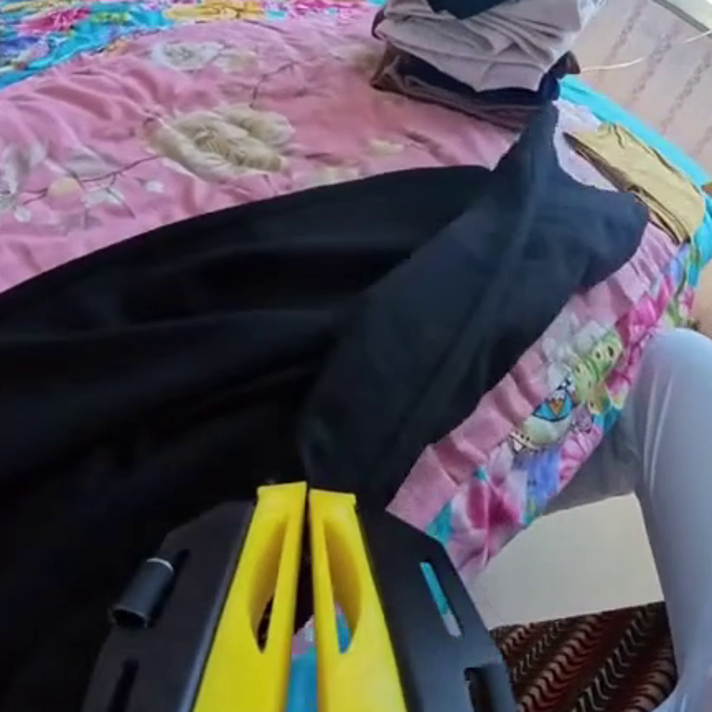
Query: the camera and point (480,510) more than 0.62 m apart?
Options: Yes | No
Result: No
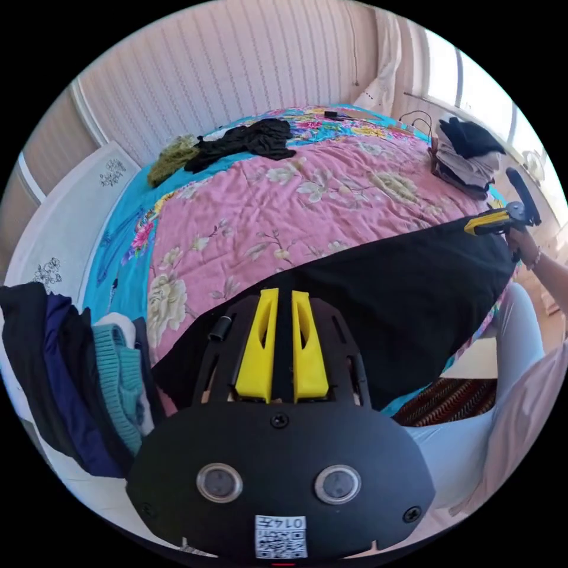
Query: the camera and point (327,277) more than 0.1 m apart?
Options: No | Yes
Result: Yes
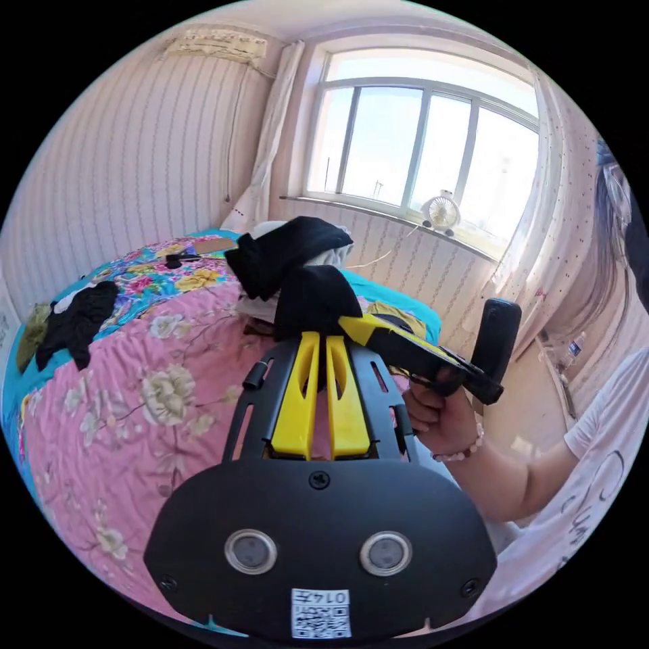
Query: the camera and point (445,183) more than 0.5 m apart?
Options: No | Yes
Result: Yes
